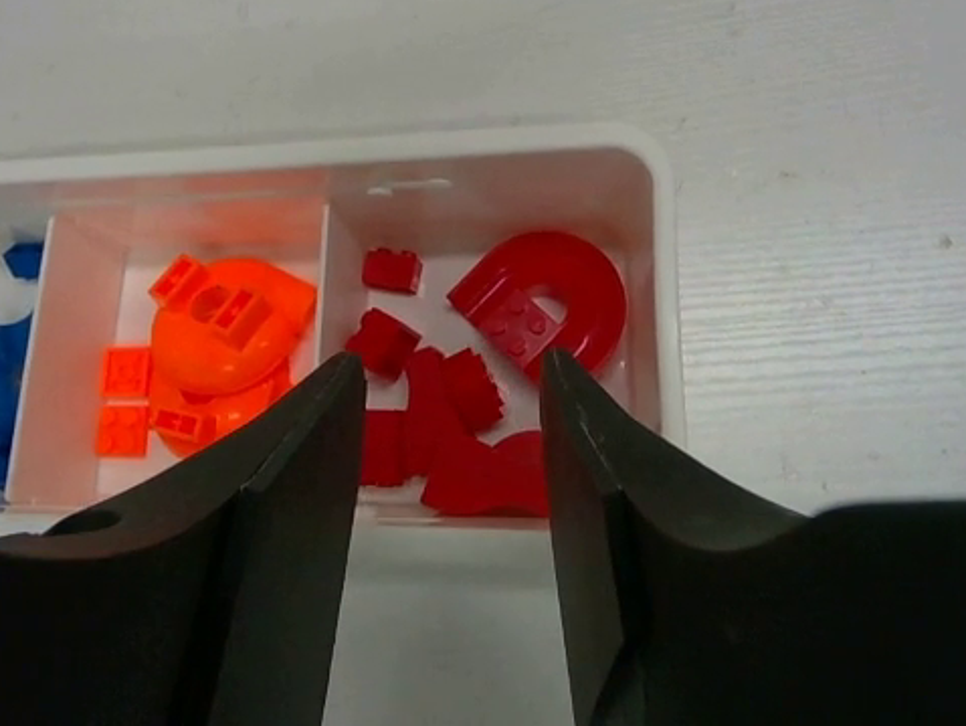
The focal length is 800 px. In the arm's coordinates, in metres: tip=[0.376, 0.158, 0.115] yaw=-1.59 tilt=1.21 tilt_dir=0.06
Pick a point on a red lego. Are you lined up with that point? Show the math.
Red lego: at (387, 269)
Going straight down, the gripper lands at: (521, 426)
Offset right in the picture ≈ -0.038 m
Offset up in the picture ≈ 0.046 m
Picture right, in the arm's axes = (cos(yaw), sin(yaw)) = (cos(-1.59), sin(-1.59)) = (-0.019, -1.000)
Picture up, in the arm's axes = (-sin(yaw), cos(yaw)) = (1.000, -0.019)
Move = offset right × picture right + offset up × picture up = -0.038 × (-0.019, -1.000) + 0.046 × (1.000, -0.019) = (0.047, 0.037) m
Target = tip + move = (0.376, 0.158) + (0.047, 0.037) = (0.423, 0.195) m
Distance to move = √(0.047² + 0.037²) = 0.060 m
Lined up (within 0.02 m)? 0.060 ≥ 0.02, so no
